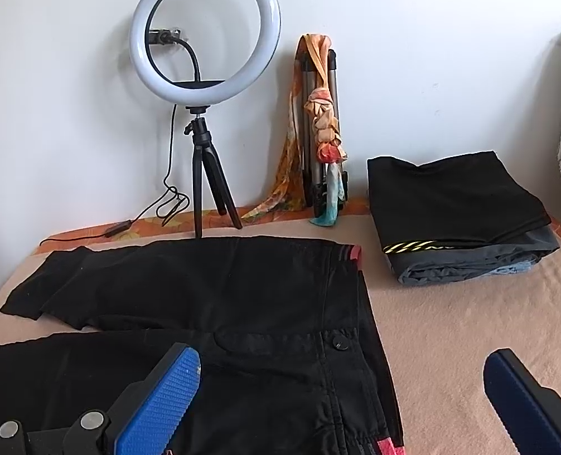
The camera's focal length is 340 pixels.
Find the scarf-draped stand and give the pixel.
(323,123)
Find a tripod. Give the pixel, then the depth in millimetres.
(201,136), 550 millimeters
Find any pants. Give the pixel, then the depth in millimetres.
(254,346), 355 millimeters
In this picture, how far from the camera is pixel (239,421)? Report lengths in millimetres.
281 millimeters.
